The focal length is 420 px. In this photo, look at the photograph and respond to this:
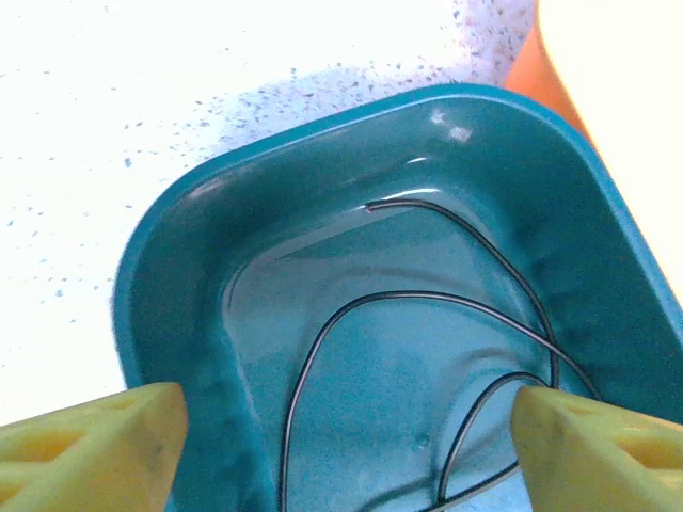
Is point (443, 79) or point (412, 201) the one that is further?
point (443, 79)

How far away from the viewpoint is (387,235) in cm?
19.2

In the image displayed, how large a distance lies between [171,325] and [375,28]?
0.179 metres

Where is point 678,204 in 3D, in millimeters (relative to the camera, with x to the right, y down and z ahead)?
(159, -24, 193)

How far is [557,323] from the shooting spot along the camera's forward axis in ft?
0.585

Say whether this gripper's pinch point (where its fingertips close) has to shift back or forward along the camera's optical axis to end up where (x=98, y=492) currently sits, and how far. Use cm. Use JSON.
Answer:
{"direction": "back", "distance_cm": 2.9}

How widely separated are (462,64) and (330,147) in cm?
11.3

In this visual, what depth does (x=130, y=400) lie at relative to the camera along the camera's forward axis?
81 millimetres

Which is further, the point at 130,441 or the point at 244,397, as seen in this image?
the point at 244,397

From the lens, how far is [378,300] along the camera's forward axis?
0.188 m

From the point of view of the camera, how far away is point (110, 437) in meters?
0.067

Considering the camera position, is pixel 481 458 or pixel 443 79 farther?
pixel 443 79

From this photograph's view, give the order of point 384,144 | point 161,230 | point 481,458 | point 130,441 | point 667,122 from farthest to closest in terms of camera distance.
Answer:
point 667,122 > point 481,458 > point 384,144 > point 161,230 > point 130,441

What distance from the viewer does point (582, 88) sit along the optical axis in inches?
5.53

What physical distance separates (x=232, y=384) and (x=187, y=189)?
0.289 feet

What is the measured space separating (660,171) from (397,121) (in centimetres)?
14.1

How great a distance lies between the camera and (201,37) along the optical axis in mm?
216

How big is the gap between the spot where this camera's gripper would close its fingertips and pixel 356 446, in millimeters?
96

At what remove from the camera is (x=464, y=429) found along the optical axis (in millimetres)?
176

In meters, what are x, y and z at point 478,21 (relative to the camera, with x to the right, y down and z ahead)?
(0.073, -0.124, 0.218)

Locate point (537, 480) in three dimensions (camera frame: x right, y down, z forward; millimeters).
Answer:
(39, 45, 83)

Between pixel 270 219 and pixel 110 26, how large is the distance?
0.478ft

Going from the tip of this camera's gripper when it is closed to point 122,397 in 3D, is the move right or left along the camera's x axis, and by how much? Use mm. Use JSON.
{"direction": "left", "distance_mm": 45}

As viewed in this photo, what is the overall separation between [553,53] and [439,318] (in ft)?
0.365

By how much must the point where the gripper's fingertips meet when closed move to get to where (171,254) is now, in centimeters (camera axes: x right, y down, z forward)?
(-6.0, -3.5, 5.1)

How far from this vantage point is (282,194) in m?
0.163

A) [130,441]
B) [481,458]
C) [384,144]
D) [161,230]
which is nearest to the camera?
[130,441]
